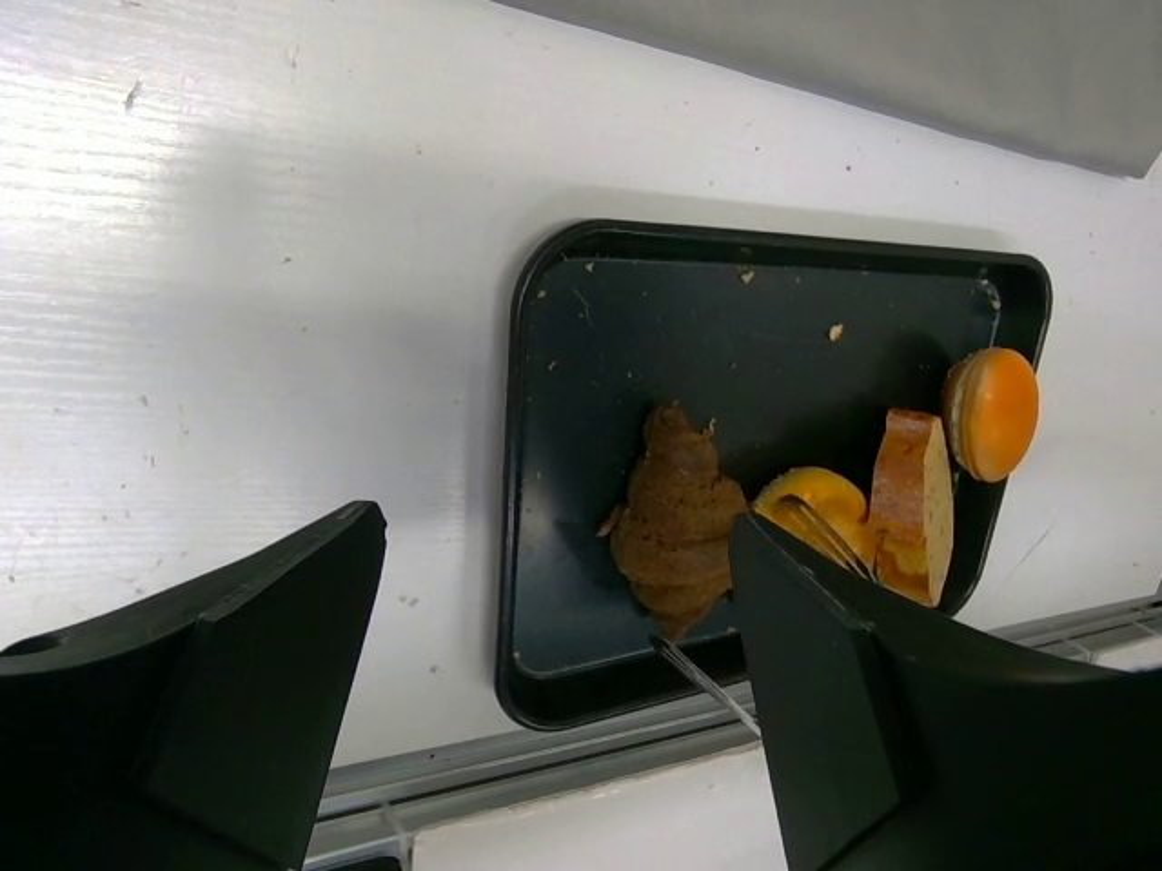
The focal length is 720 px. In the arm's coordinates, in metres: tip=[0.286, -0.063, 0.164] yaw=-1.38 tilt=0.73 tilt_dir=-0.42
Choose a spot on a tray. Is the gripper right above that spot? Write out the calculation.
Tray: at (636, 316)
Where the gripper would land: (389, 380)
Gap right in the image ≈ 0.112 m
Gap up in the image ≈ 0.019 m
Image right, in the arm's axes = (cos(yaw), sin(yaw)) = (cos(-1.38), sin(-1.38)) = (0.190, -0.982)
Image up, in the arm's axes = (-sin(yaw), cos(yaw)) = (0.982, 0.190)
Move = gap right × image right + gap up × image up = 0.112 × (0.190, -0.982) + 0.019 × (0.982, 0.190) = (0.040, -0.106) m
Target = tip + move = (0.286, -0.063) + (0.040, -0.106) = (0.326, -0.169) m
Length of the move = √(0.040² + (-0.106)²) = 0.113 m
Lined up (within 0.02 m)? 0.113 ≥ 0.02, so no
